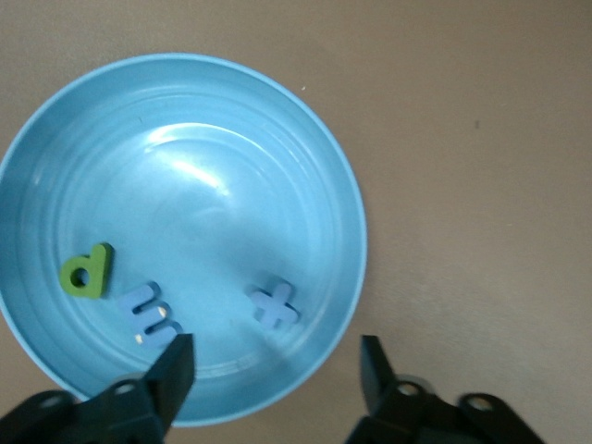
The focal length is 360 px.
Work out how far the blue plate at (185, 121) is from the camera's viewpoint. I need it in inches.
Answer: 8.0 in
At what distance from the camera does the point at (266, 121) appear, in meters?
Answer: 0.202 m
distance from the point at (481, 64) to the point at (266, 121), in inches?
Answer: 5.4 in
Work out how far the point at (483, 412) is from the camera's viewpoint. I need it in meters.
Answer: 0.098 m
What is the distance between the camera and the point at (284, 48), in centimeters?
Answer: 21.2 cm
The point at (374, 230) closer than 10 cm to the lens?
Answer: no
